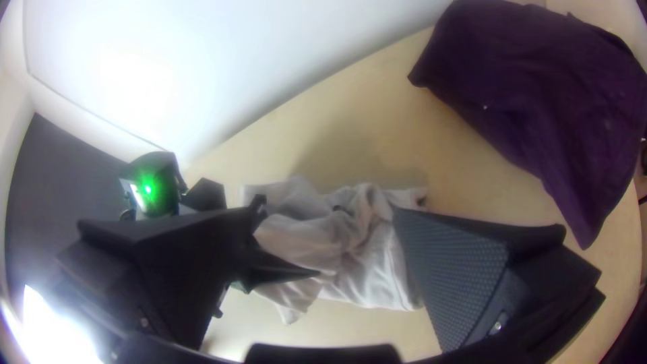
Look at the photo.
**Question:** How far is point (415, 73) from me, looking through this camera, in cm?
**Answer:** ~27.5 cm.

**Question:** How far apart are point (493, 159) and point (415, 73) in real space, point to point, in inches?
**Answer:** ~5.8 in.

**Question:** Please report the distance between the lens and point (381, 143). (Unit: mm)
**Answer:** ~336 mm.

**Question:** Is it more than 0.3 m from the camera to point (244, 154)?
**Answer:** Yep.

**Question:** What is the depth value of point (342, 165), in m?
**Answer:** ~0.366 m.

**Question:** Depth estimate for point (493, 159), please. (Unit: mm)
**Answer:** ~225 mm.

